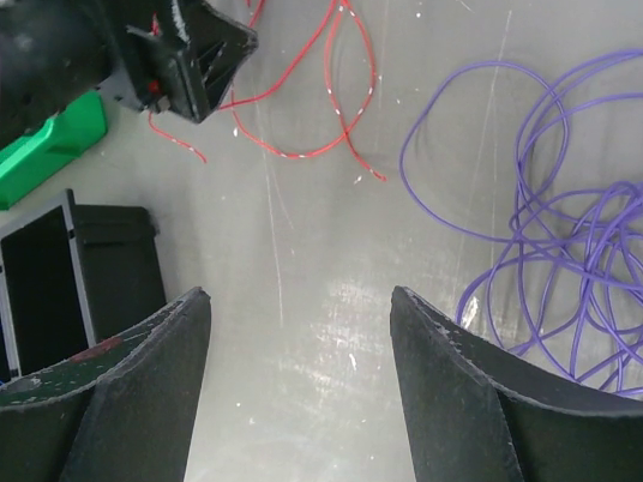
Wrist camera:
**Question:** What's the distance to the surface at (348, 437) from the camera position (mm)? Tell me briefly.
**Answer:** 316mm.

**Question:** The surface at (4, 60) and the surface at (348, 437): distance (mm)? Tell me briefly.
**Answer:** Around 288mm, point to point.

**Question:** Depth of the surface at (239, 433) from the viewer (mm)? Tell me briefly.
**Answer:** About 365mm from the camera.

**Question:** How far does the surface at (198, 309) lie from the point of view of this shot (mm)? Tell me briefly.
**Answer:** It's about 131mm away.

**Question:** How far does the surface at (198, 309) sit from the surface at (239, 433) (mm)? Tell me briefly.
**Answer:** 270mm

